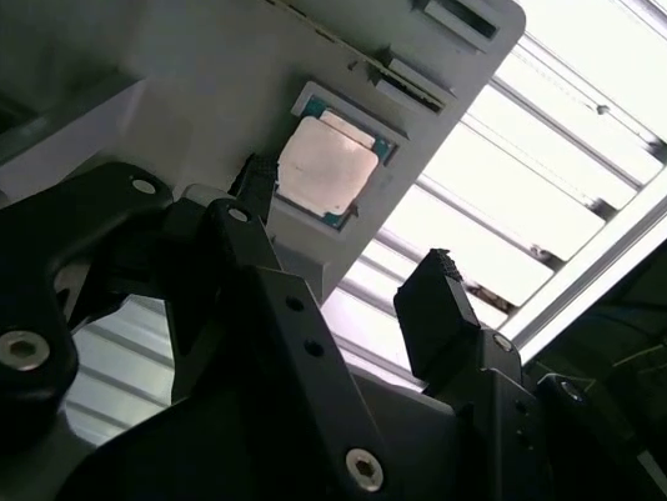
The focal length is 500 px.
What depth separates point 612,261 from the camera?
0.29m

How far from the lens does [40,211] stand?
0.09 m

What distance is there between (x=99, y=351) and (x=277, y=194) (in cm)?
18.0

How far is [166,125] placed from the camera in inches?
9.64

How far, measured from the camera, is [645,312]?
49.67 inches

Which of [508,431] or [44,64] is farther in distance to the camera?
[44,64]

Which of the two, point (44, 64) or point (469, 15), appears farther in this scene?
point (44, 64)

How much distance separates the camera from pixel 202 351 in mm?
96

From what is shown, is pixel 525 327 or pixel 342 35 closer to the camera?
pixel 342 35

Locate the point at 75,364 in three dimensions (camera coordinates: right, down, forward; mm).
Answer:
(-34, 15, 63)

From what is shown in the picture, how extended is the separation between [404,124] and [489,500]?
0.20 meters

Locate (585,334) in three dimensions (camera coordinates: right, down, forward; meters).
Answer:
(0.650, 0.216, 1.296)

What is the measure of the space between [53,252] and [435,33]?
7.86 inches

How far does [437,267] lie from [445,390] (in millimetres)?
46

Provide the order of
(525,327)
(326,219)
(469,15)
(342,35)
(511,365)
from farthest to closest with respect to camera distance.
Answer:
(525,327), (326,219), (342,35), (469,15), (511,365)

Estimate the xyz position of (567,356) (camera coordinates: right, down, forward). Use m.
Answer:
(0.628, 0.285, 1.345)

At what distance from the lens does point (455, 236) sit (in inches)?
11.26

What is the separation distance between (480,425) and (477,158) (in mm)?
197

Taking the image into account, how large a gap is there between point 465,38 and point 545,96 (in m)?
0.07

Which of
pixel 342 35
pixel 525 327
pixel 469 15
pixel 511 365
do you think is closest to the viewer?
pixel 511 365

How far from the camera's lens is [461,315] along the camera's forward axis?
5.11 inches

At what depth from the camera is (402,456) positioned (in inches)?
3.06

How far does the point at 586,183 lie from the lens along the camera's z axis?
0.891ft
